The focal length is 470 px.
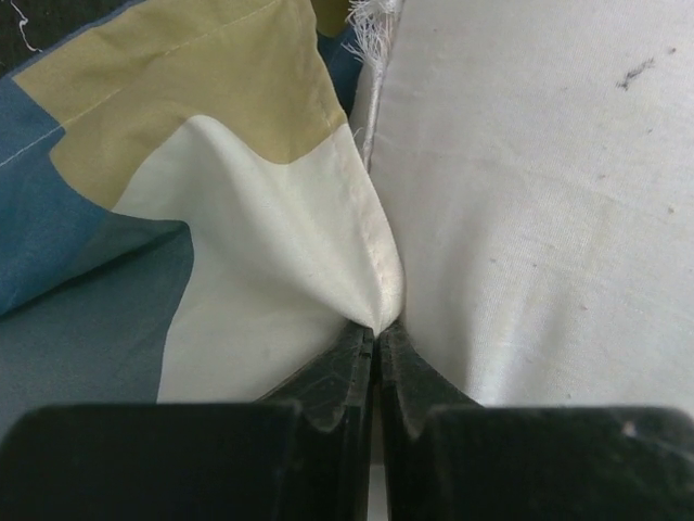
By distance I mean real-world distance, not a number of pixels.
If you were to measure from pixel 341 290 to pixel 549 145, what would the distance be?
8.2 centimetres

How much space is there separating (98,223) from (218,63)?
66 millimetres

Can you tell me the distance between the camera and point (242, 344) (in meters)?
0.156

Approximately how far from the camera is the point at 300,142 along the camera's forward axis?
15.3 centimetres

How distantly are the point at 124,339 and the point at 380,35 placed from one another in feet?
0.460

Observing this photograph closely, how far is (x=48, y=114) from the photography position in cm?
16.7

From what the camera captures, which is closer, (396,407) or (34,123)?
(396,407)

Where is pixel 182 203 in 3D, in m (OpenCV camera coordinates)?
(-0.053, -0.019, 0.158)

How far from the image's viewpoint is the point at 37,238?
0.163 m

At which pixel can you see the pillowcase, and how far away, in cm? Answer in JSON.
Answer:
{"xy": [95, 217], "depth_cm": 15.9}

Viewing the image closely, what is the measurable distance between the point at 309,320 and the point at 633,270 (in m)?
0.106

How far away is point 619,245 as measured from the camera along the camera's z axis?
14.6 cm

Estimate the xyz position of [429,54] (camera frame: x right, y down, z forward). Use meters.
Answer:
(0.029, -0.071, 0.160)

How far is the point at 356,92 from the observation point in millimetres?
164

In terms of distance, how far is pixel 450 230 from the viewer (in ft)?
0.495

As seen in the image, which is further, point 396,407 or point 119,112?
point 119,112

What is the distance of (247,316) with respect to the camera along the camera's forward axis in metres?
0.156

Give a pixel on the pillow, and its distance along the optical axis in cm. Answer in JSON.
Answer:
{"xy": [626, 217], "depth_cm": 14.6}

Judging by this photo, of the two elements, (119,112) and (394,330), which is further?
(119,112)
